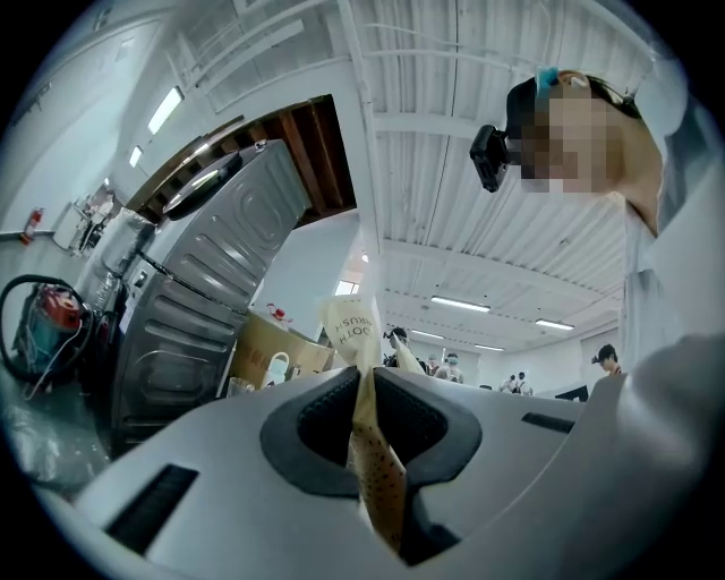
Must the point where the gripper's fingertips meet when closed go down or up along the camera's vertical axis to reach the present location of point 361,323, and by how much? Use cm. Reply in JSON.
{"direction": "up", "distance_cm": 2.6}

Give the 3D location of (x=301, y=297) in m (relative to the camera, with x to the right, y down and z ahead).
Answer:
(-0.642, 0.112, 1.707)

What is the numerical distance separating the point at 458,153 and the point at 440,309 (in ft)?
12.084

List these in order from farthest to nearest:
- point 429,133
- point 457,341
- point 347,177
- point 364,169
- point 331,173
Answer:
point 457,341 > point 347,177 > point 331,173 > point 364,169 > point 429,133

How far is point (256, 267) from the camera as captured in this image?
809 mm

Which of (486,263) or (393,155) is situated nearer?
(393,155)

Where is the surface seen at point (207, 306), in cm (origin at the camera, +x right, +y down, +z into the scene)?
(-66.3, 8.5, 57.6)

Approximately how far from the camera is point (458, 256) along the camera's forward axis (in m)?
2.381

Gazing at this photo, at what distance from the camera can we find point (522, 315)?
10.950 ft

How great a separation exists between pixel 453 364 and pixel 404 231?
2.317m

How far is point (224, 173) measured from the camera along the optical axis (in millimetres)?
532

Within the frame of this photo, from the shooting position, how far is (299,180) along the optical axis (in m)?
0.923

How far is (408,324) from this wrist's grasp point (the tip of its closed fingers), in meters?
5.212

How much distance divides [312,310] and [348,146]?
1.563 m

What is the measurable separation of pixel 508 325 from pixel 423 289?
2.802 meters

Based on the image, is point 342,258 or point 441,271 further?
point 441,271

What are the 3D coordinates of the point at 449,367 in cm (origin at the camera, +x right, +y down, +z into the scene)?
(137.4, 131.3, 244.8)

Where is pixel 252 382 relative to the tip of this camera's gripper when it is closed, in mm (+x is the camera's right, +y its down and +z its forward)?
(-691, 532, 744)

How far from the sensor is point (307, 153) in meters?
1.393

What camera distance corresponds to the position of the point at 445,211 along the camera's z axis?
1840mm

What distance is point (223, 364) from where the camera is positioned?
68.3 centimetres

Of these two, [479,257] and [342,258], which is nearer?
[342,258]

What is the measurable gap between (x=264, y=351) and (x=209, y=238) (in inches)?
27.95

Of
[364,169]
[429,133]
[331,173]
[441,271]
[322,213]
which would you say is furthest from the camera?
[441,271]

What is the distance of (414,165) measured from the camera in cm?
147.4

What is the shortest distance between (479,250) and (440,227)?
755mm

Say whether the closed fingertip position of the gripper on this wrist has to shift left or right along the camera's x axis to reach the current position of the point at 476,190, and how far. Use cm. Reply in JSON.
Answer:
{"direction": "right", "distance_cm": 116.4}
